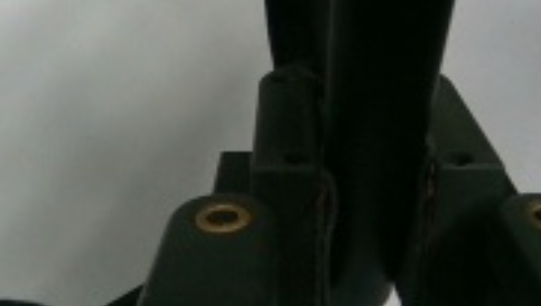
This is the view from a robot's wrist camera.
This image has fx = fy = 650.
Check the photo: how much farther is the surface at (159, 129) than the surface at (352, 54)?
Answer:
About 146 millimetres
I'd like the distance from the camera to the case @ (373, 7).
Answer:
About 62 millimetres
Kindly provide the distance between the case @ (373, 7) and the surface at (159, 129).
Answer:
About 158 millimetres
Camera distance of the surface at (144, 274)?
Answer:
About 190 millimetres
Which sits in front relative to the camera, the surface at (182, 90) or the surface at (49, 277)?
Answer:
The surface at (49, 277)
